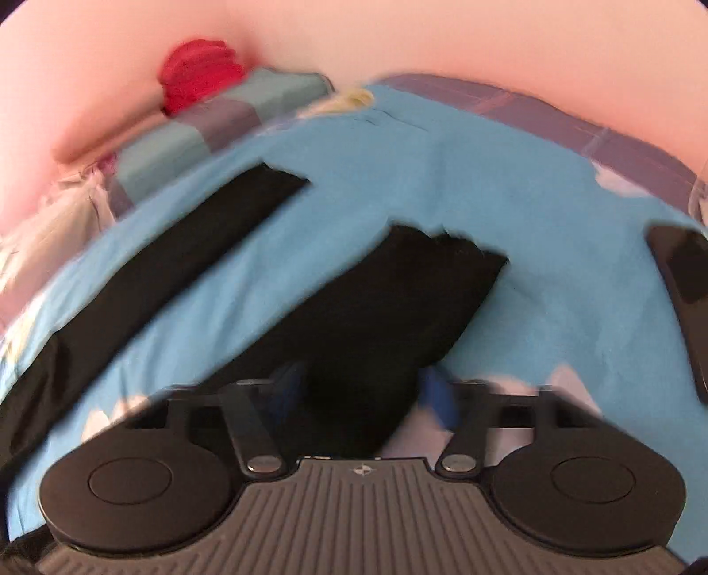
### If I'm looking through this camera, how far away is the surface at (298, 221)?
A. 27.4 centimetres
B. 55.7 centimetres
A

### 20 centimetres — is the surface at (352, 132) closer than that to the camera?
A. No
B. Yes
A

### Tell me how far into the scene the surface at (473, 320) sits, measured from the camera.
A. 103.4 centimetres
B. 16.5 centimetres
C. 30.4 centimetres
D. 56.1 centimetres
B

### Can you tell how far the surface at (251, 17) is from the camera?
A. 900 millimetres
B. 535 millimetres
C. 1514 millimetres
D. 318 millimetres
A

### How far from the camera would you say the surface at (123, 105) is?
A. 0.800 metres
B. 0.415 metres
A

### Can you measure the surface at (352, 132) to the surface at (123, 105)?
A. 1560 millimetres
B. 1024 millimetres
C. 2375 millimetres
B

